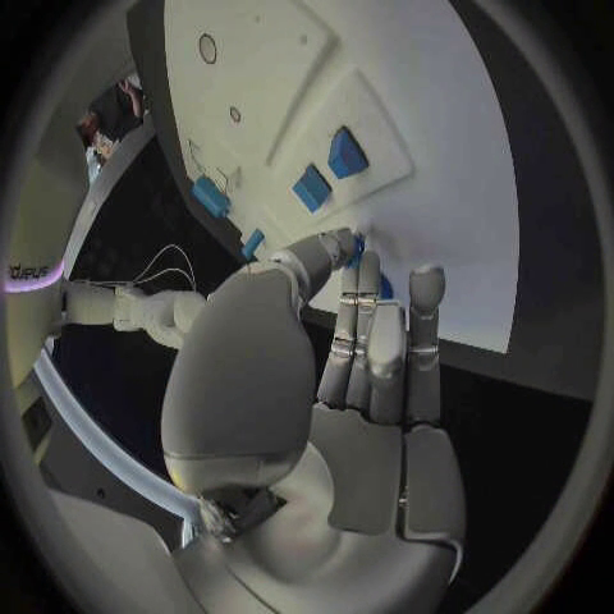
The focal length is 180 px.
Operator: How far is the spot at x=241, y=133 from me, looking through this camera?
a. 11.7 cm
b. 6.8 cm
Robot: a
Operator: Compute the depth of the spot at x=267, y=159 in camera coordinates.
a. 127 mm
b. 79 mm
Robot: a
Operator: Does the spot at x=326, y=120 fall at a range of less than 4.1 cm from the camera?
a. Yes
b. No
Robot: b
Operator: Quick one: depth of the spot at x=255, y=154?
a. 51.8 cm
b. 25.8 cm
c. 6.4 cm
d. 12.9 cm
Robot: d
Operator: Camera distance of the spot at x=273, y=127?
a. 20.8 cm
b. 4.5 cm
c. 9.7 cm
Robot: c
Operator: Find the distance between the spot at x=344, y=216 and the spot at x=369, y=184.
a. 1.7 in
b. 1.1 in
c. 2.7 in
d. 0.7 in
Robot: a
